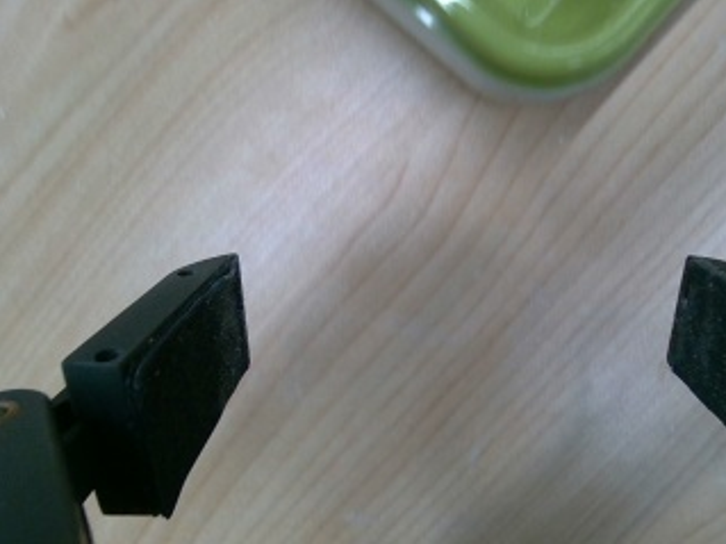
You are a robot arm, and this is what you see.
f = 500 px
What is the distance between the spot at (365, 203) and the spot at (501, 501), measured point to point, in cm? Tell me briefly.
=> Straight-line distance, the spot at (365, 203) to the spot at (501, 501): 10 cm.
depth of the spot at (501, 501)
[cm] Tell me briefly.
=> The range from the camera to the spot at (501, 501) is 14 cm.
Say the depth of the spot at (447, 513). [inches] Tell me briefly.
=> The distance from the camera to the spot at (447, 513) is 6 in.
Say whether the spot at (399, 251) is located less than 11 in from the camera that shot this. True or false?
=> true
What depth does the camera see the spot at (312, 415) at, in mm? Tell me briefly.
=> The camera sees the spot at (312, 415) at a depth of 148 mm.
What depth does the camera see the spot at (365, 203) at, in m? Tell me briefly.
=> In this image, the depth of the spot at (365, 203) is roughly 0.14 m.
